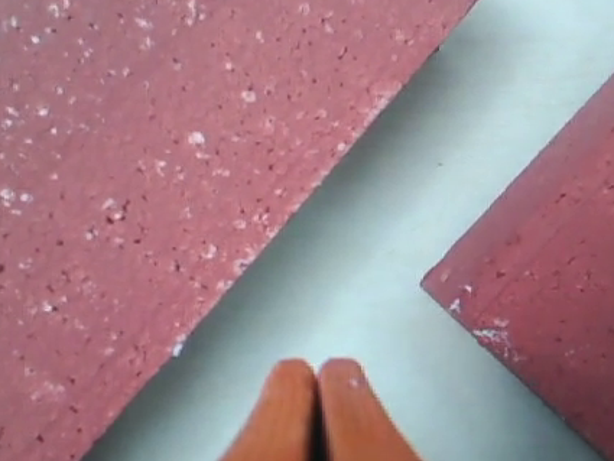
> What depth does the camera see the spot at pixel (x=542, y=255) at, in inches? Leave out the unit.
7.8
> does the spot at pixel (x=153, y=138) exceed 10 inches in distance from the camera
No.
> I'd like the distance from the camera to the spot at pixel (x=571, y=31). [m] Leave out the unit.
0.271
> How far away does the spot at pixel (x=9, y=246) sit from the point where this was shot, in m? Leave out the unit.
0.174
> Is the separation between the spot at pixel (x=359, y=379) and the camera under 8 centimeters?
No.
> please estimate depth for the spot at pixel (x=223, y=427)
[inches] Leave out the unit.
8.8
